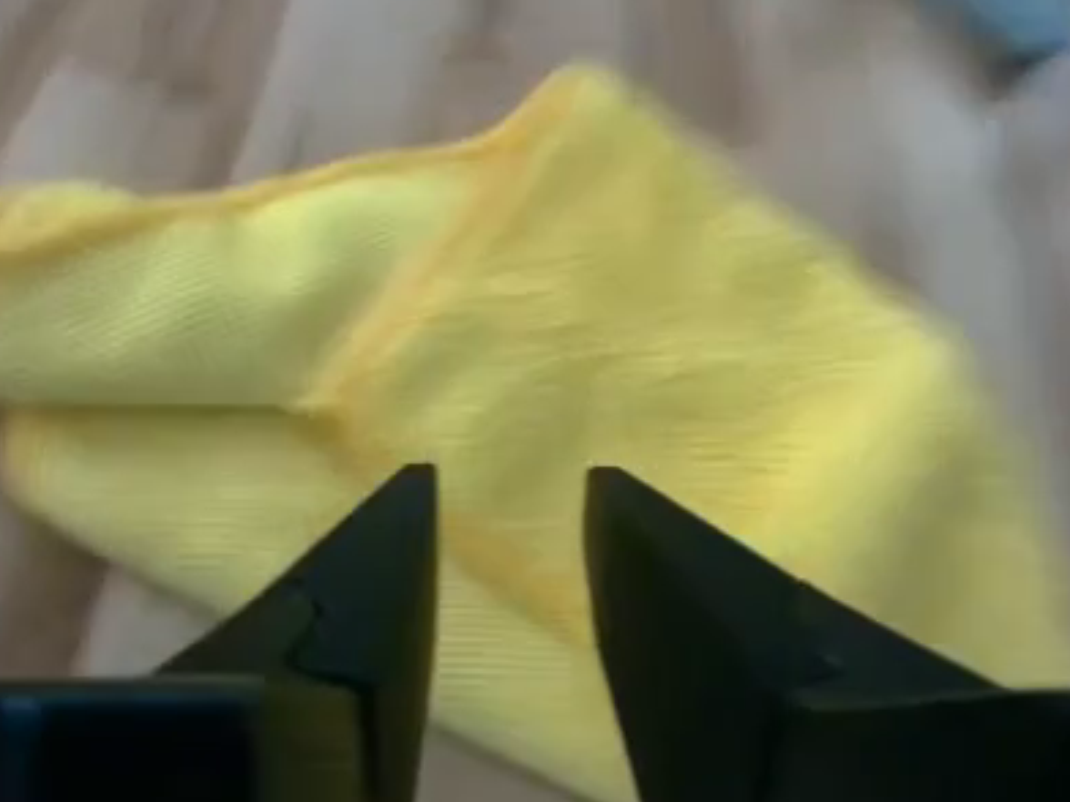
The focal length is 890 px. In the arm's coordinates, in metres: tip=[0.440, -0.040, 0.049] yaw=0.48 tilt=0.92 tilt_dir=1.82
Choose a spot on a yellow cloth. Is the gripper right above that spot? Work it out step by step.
Yellow cloth: at (514, 306)
Going straight down, the gripper lands at: (408, 628)
Gap right in the image: about 0.014 m
Gap up in the image: about 0.057 m
Image right, in the arm's axes = (cos(yaw), sin(yaw)) = (cos(0.48), sin(0.48)) = (0.887, 0.462)
Image up, in the arm's axes = (-sin(yaw), cos(yaw)) = (-0.462, 0.887)
Move = gap right * image right + gap up * image up = 0.014 * (0.887, 0.462) + 0.057 * (-0.462, 0.887) = (-0.014, 0.057) m
Target = tip + move = (0.440, -0.040) + (-0.014, 0.057) = (0.426, 0.017) m
Length of the move = sqrt((-0.014)^2 + 0.057^2) = 0.059 m
Lined up (within 0.02 m)? 0.059 >= 0.02, so no
